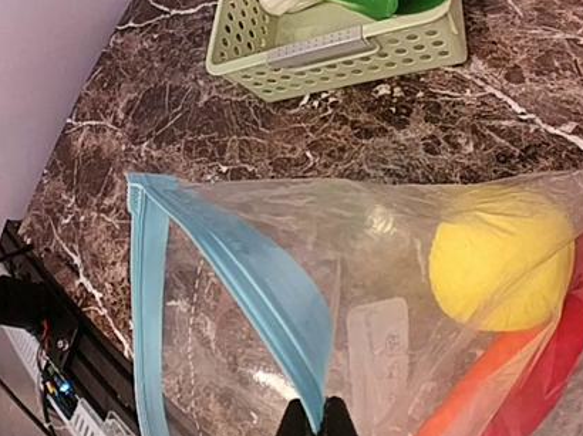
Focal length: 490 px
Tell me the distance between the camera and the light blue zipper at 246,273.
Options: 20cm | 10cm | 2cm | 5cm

10cm

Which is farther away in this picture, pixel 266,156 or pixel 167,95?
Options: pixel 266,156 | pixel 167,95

pixel 167,95

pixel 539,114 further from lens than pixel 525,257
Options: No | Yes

Yes

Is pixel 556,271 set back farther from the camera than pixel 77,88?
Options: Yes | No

No

